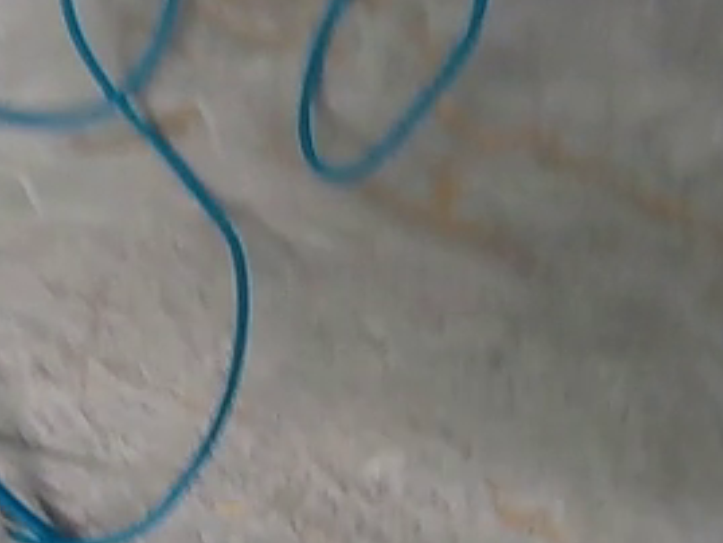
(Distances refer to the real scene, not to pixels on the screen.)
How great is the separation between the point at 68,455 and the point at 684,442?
10.1 centimetres

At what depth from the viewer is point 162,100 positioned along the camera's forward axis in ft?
0.585

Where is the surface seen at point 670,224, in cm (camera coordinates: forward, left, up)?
(16.5, -4.4, 0.6)

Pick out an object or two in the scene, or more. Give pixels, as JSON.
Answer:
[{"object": "blue cables", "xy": [98, 130]}]

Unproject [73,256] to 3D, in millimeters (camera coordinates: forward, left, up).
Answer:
(181, 51, 3)

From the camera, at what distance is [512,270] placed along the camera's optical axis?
168 mm

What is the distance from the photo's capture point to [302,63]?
0.573 ft

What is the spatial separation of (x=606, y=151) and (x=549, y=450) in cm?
4.6

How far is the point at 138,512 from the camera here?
0.178 m

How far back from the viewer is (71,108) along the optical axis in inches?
7.14

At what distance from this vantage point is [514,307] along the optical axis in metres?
0.168

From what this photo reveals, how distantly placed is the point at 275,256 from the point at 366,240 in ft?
0.050

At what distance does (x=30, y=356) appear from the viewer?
18.2 cm

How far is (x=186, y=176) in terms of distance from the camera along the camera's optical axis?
6.98 inches

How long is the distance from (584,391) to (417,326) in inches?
1.06
